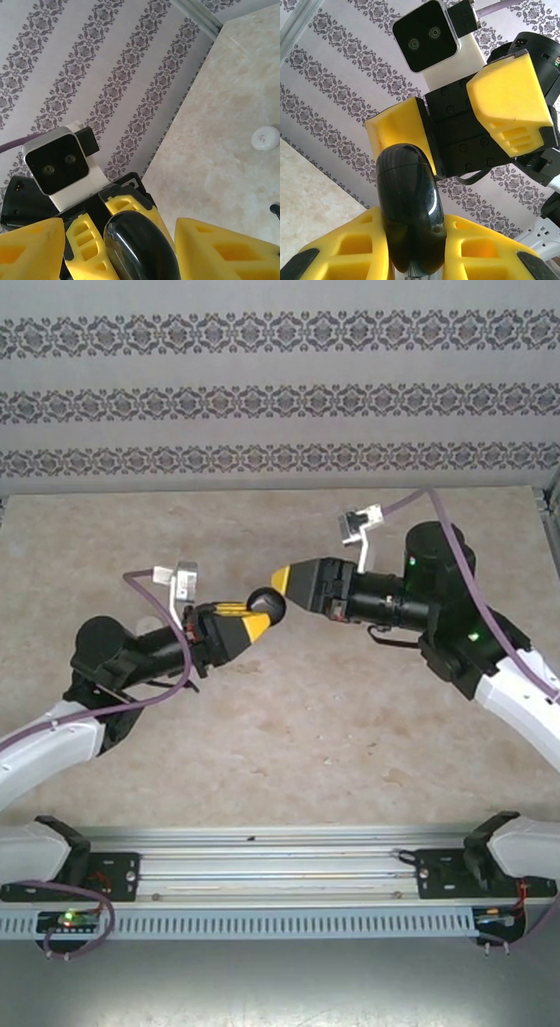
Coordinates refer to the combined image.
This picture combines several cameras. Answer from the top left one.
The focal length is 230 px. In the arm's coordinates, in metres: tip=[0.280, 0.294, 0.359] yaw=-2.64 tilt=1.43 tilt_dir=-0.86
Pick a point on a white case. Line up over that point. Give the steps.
White case: at (265, 138)
Where the gripper would land: (120, 229)
Error right in the picture ≈ 0.008 m
Error up in the picture ≈ 0.273 m
Picture right, in the arm's axes = (cos(yaw), sin(yaw)) = (cos(-2.64), sin(-2.64)) = (-0.877, -0.481)
Picture up, in the arm's axes = (-sin(yaw), cos(yaw)) = (0.481, -0.877)
Move = error right * picture right + error up * picture up = 0.008 * (-0.877, -0.481) + 0.273 * (0.481, -0.877) = (0.124, -0.243) m
Target = tip + move = (0.280, 0.294) + (0.124, -0.243) = (0.404, 0.051) m
Distance to move = sqrt(0.124^2 + (-0.243)^2) = 0.273 m
Lined up already (within 0.02 m)? 0.273 >= 0.02, so no
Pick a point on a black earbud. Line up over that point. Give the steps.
Black earbud: at (277, 213)
Where the gripper would land: (120, 229)
Error right in the picture ≈ -0.047 m (as if seen from straight overhead; perspective puts the point's pixel right of the landing spot)
Error up in the picture ≈ 0.151 m
Picture right, in the arm's axes = (cos(yaw), sin(yaw)) = (cos(-2.64), sin(-2.64)) = (-0.877, -0.481)
Picture up, in the arm's axes = (-sin(yaw), cos(yaw)) = (0.481, -0.877)
Move = error right * picture right + error up * picture up = -0.047 * (-0.877, -0.481) + 0.151 * (0.481, -0.877) = (0.114, -0.110) m
Target = tip + move = (0.280, 0.294) + (0.114, -0.110) = (0.394, 0.184) m
Distance to move = sqrt(0.114^2 + (-0.110)^2) = 0.158 m
Lined up already (within 0.02 m)? 0.158 >= 0.02, so no
